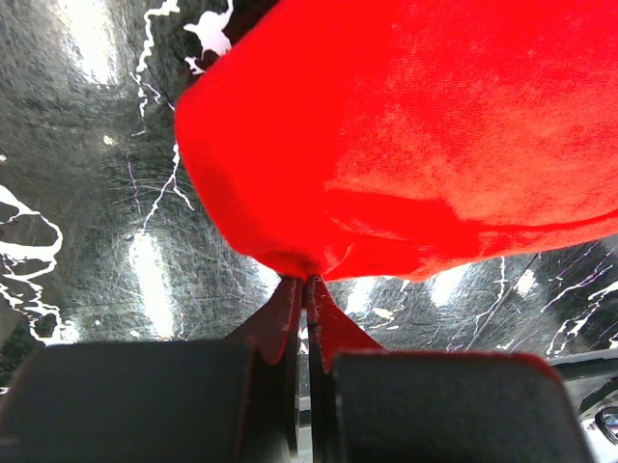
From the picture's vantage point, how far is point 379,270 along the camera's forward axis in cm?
14.4

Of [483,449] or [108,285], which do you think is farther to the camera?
[108,285]

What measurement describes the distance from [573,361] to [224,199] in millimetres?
302

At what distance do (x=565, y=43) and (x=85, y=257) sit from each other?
155mm

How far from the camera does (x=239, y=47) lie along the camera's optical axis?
0.087m

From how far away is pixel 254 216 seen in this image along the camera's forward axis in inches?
4.59

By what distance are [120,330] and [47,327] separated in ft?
0.082

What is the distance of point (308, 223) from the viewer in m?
0.123

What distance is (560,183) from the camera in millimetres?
132

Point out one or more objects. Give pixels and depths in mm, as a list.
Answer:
- red cloth (415, 125): 108 mm

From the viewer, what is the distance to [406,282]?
16.9 centimetres

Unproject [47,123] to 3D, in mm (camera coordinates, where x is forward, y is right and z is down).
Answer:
(93, -66, -28)

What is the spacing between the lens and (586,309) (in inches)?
8.90

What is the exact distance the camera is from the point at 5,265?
0.118 metres

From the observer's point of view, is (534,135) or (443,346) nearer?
(534,135)

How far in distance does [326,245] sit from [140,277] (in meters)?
0.067

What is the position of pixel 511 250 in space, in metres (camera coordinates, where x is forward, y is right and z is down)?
(0.150, 0.080, 0.006)

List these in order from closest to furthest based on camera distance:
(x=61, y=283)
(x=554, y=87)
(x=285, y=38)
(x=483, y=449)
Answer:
(x=483, y=449) < (x=285, y=38) < (x=554, y=87) < (x=61, y=283)
